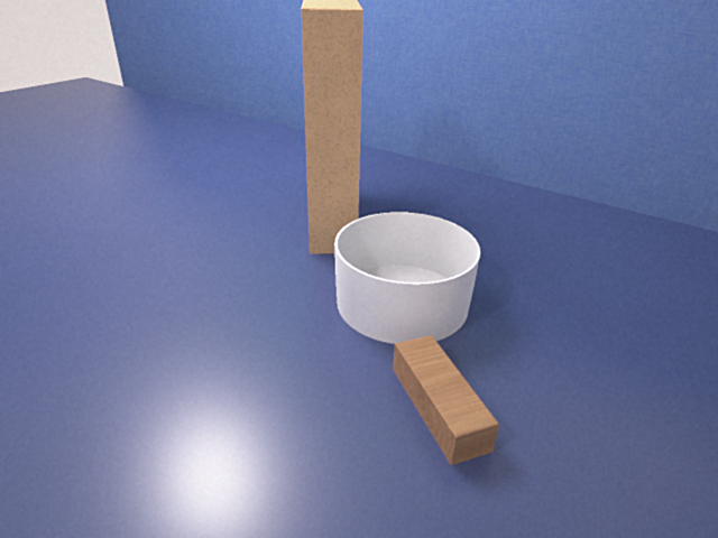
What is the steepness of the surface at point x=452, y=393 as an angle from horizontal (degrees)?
0
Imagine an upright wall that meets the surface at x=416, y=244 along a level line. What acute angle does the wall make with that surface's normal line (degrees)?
88
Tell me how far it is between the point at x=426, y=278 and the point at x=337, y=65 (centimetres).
20
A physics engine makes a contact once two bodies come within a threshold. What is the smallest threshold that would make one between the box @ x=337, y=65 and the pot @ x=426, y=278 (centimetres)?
3
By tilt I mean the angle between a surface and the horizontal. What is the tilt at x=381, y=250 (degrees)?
88
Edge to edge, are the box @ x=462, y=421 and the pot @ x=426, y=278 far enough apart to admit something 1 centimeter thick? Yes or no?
yes
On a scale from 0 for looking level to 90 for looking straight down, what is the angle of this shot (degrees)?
32
